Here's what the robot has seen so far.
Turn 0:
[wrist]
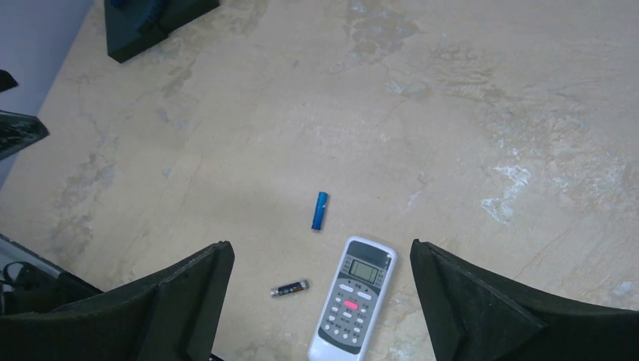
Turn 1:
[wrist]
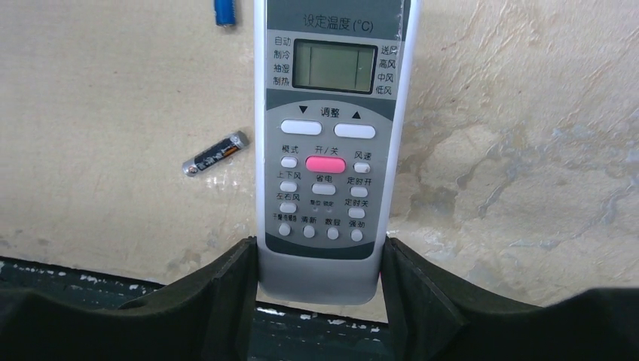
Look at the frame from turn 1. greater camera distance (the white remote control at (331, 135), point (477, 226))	point (477, 226)
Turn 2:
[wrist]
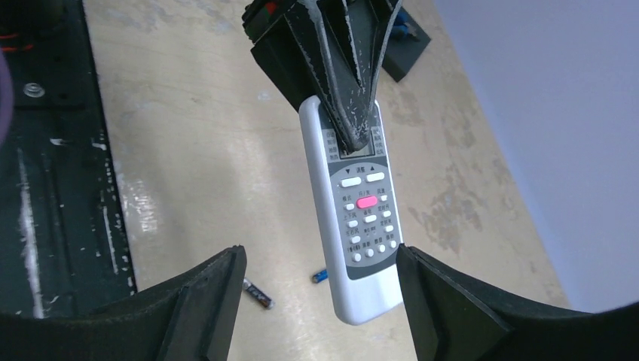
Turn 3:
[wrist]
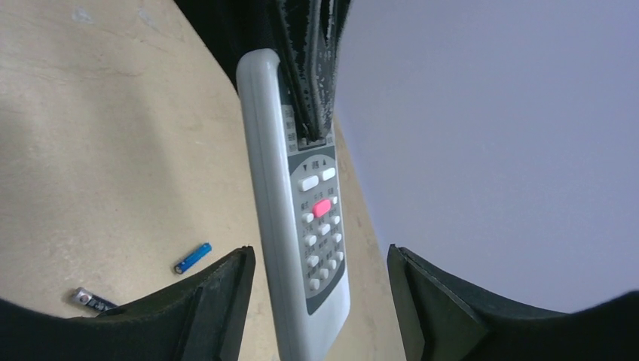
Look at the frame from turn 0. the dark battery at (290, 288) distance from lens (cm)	35.3
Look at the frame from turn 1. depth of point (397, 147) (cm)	11.8
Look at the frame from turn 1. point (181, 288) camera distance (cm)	8.7
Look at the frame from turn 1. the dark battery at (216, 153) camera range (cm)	18.8
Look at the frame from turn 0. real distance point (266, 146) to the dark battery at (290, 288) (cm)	17.5
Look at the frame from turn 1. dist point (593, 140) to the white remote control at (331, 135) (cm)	14.3
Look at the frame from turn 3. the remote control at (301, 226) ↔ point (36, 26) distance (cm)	28.3
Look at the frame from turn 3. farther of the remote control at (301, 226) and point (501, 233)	point (501, 233)
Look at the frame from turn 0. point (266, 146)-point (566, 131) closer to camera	point (566, 131)
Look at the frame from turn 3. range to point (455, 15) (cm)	64.2
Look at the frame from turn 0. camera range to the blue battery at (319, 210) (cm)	36.4
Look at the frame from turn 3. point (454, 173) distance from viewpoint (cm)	71.6
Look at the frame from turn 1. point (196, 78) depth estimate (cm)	18.5
